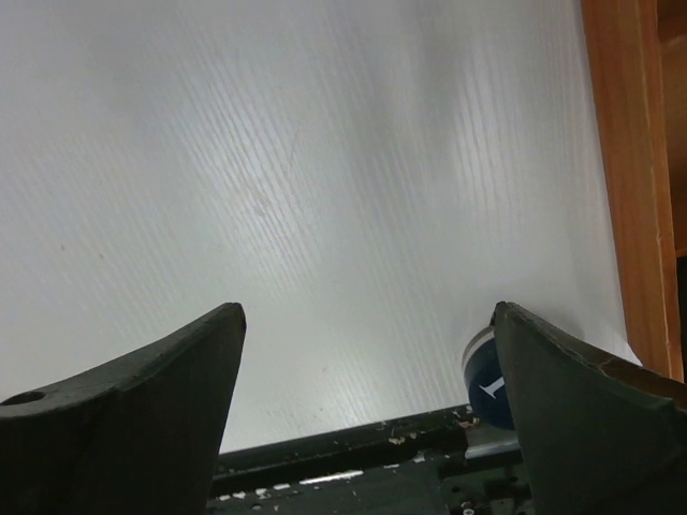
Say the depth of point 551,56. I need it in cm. About 20 centimeters.
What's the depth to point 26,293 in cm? About 28 centimeters.
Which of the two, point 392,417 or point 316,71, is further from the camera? Point 392,417.
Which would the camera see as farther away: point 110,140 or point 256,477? Point 256,477.
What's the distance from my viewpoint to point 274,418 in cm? About 31 centimeters.
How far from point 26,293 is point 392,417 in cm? About 23 centimeters.
